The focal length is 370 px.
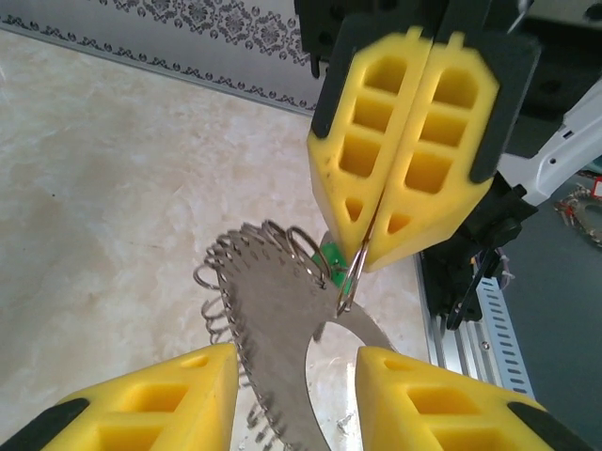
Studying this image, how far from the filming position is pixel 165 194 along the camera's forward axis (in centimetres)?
44.7

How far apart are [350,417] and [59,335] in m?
0.276

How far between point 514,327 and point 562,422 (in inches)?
4.35

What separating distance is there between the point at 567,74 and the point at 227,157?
1.436ft

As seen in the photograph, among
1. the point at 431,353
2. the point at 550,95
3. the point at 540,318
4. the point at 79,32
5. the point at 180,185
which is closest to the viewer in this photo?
the point at 550,95

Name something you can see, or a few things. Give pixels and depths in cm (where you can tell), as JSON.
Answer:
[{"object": "key", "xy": [329, 260], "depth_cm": 11.2}, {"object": "keyring", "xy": [272, 348]}]

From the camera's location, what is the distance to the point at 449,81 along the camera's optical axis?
100 millimetres

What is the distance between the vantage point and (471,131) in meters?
0.096

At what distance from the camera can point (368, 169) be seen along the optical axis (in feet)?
0.359

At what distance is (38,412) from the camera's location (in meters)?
0.288

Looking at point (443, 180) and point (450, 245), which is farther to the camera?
point (450, 245)

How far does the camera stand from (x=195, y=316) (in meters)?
0.368

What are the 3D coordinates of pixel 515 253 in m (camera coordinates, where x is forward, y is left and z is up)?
(0.561, -0.338, -0.038)

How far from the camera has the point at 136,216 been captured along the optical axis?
41.8 cm

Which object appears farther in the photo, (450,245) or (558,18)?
(450,245)

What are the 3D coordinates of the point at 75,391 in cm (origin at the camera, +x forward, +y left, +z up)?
(30.3, 18.2, -13.5)

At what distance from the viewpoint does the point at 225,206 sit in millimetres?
462

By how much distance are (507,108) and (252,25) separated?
60.2 cm
